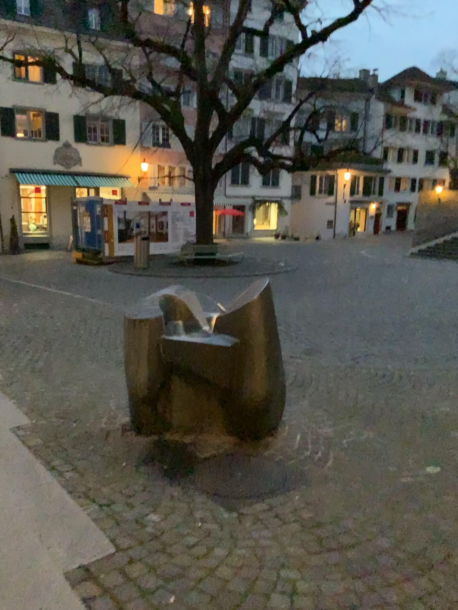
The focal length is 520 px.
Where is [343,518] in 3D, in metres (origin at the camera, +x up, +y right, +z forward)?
(-1.13, 0.60, 2.76)

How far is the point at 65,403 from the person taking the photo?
4415 millimetres

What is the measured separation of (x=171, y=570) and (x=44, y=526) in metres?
0.67

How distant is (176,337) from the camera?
12.2ft

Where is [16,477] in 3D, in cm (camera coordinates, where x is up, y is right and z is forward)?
(-96, -118, 291)

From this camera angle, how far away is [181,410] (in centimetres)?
385

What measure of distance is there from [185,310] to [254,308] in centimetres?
71

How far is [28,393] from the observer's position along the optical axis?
4522 mm

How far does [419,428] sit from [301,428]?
3.14ft

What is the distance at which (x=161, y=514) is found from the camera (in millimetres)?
2715

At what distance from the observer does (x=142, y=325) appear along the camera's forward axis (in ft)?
12.5

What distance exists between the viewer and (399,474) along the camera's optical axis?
3375 mm

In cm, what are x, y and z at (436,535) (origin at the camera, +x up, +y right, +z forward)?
(-116, 104, 263)

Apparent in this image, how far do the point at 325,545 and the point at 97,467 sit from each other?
4.87 ft

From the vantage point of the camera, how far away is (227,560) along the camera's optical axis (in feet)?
7.60

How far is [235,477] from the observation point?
328cm

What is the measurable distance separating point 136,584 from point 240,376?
1.75 m

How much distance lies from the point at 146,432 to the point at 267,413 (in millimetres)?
911
